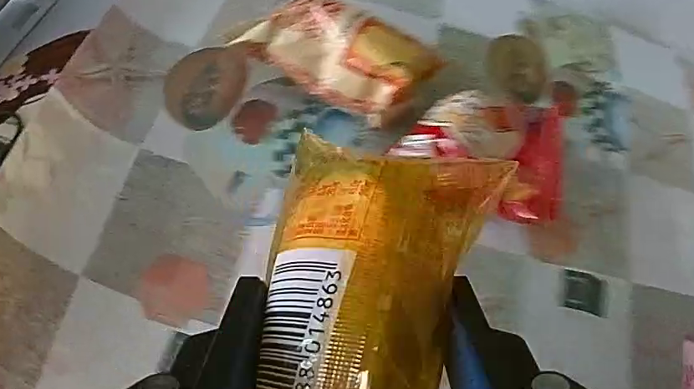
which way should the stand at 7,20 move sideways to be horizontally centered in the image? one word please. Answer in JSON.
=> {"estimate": "right"}
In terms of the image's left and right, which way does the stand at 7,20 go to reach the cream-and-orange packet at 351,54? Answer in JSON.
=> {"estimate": "right"}
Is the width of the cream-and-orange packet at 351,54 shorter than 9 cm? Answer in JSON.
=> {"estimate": true}
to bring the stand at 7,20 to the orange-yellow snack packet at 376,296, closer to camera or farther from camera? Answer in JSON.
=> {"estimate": "closer"}
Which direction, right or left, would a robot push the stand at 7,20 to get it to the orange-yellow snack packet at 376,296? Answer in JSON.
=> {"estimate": "right"}
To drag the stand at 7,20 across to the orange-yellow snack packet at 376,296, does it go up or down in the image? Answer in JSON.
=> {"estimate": "down"}
